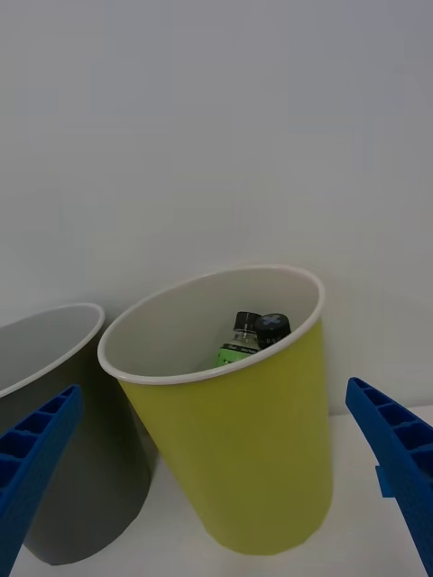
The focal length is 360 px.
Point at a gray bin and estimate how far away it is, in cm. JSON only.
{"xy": [85, 469], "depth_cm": 35.1}
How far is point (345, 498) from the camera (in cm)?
36.7
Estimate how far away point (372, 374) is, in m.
0.447
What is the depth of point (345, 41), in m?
0.308
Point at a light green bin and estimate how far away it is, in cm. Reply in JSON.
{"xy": [244, 450], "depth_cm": 26.9}
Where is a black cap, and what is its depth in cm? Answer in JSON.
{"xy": [273, 328], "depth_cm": 30.4}
